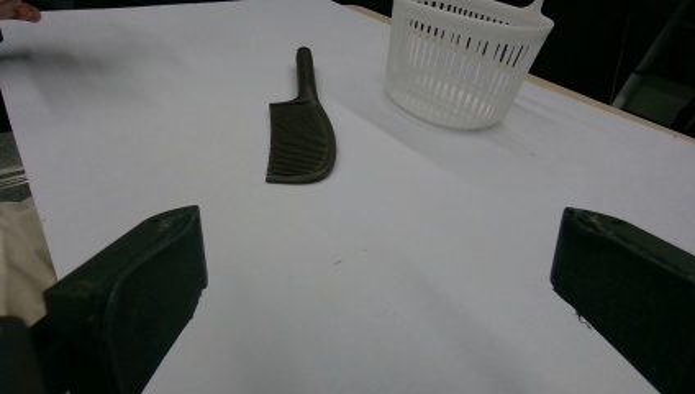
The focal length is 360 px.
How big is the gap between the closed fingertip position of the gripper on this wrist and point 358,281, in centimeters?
8.6

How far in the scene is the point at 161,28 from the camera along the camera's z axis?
1.510 feet

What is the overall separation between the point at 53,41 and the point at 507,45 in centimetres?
46.6

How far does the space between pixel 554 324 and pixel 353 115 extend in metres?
0.23

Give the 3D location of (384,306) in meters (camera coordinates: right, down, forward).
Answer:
(0.019, 0.055, 0.180)

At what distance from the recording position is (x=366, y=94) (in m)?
0.37

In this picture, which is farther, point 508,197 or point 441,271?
point 508,197

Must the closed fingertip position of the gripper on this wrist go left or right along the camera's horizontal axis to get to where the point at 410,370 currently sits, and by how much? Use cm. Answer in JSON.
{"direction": "right", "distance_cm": 1.9}

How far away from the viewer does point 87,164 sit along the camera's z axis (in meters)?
0.24

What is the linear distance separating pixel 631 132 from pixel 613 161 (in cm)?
8.2

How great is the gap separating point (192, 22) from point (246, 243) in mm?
427

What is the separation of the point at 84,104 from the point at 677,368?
14.96 inches

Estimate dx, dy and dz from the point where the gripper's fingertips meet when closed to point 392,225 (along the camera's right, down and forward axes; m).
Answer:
(0.020, 0.012, 0.112)

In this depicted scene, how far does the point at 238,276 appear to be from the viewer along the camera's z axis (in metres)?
0.18

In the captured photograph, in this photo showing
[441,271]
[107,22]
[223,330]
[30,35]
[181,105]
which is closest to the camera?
[223,330]

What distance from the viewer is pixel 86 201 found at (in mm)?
213

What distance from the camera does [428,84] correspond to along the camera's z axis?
31.1 centimetres

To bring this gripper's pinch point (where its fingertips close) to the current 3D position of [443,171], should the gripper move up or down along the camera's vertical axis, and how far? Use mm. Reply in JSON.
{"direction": "up", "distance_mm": 26}

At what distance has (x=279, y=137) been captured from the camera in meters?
0.28

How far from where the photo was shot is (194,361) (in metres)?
0.15

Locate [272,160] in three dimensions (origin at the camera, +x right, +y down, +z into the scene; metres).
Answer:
(-0.054, -0.027, 0.261)

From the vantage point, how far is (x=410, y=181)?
0.861 ft

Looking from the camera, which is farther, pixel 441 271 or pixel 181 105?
pixel 181 105

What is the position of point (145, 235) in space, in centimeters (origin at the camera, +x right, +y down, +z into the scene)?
(-3.9, 0.8, 6.9)

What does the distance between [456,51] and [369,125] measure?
0.09m

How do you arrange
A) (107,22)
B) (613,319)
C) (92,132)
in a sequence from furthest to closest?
(107,22) → (92,132) → (613,319)

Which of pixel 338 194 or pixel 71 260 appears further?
pixel 338 194
